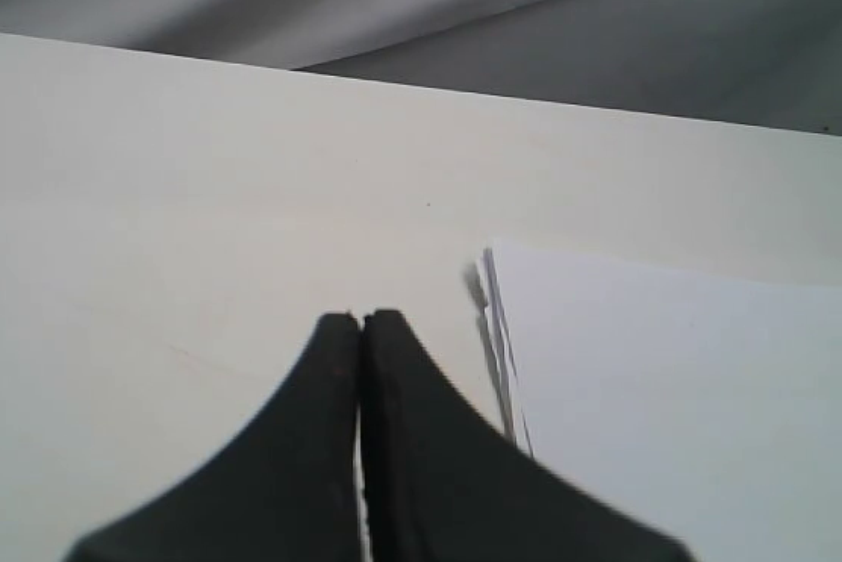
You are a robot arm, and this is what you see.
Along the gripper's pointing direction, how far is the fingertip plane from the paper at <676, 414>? 20.8 cm ahead.
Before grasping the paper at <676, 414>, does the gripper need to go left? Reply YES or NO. NO
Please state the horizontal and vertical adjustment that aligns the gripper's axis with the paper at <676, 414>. It's 15.6 cm right and 15.8 cm down.
